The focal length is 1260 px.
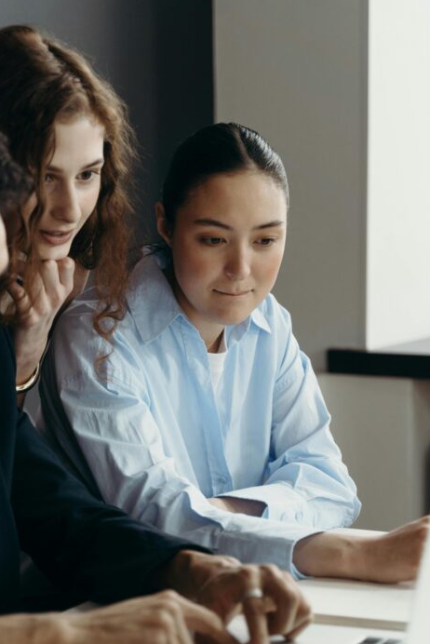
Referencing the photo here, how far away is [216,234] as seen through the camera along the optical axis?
178cm

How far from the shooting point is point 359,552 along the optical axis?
1.43 m

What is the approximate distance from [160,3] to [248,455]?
1282 millimetres

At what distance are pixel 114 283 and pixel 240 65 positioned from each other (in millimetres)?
1214

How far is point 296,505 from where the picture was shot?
173cm

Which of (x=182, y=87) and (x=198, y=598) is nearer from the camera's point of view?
(x=198, y=598)

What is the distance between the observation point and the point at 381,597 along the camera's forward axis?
136 cm

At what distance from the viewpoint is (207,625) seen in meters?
1.11

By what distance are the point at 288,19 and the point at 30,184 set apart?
1658 millimetres

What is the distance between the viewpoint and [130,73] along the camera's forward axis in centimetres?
270

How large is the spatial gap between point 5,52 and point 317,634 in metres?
0.91

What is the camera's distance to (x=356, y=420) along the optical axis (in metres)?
2.79

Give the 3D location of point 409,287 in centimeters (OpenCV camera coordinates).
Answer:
(45, -8, 292)

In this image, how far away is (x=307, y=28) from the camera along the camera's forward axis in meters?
2.80

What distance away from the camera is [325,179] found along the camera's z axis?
9.11ft

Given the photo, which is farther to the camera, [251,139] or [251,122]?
[251,122]

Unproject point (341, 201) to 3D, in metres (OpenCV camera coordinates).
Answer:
(0.27, -0.26, 2.76)

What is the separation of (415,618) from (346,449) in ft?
6.41

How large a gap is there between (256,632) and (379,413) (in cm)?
168

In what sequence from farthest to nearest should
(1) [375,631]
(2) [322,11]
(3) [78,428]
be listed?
(2) [322,11] > (3) [78,428] > (1) [375,631]

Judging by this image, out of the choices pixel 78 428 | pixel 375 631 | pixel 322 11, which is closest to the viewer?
pixel 375 631

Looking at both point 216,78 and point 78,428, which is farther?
point 216,78

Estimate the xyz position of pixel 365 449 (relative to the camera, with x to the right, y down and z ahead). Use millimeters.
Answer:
(334, 284, 2800)
